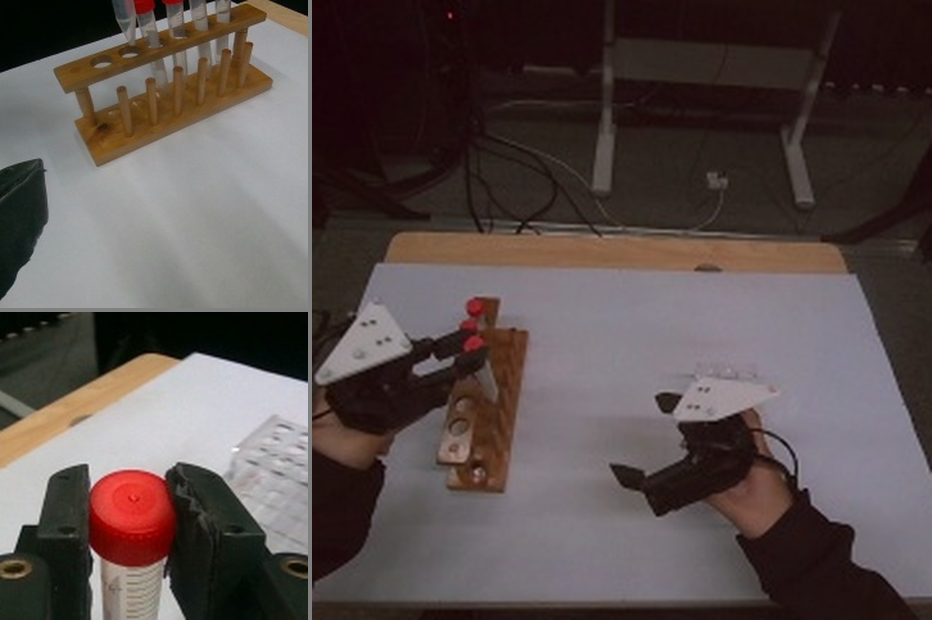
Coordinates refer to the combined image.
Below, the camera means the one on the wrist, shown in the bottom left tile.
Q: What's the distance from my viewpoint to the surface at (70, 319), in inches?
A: 107.3 in
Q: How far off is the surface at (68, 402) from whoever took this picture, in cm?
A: 65.4 cm
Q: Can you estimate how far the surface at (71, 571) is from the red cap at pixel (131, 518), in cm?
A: 1.8 cm
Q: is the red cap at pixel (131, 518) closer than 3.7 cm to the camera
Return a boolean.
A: False
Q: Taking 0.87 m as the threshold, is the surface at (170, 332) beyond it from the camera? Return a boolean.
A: True
